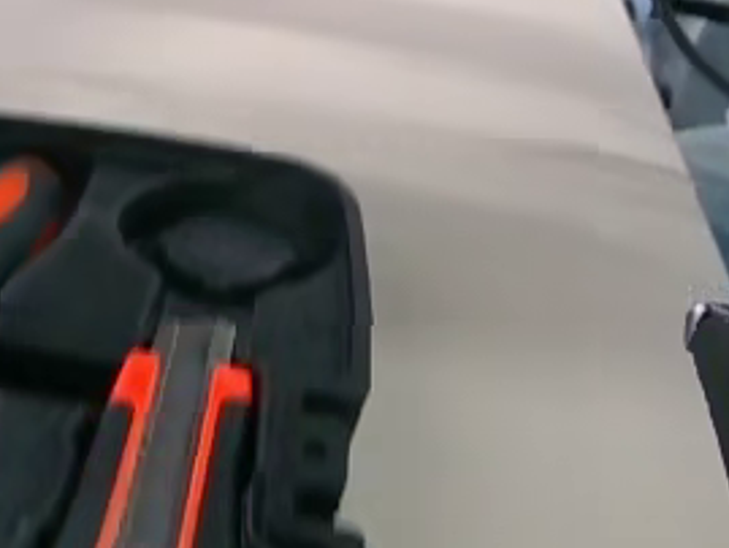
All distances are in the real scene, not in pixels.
Question: Estimate the distance that separates pixel <74, 335> and pixel <242, 397>.
Answer: 4.3 cm

Question: Tell me the distance between pixel <307, 318> and pixel <296, 457>.
Answer: 4.9 cm

Question: Pixel <307, 318> is how far from the camera?
Answer: 24.3 cm

Question: how far pixel <207, 492> from pixel <703, 294>
Answer: 18.5 cm

Question: 10 cm: is pixel <242, 397> farther than that from the camera?
Answer: yes

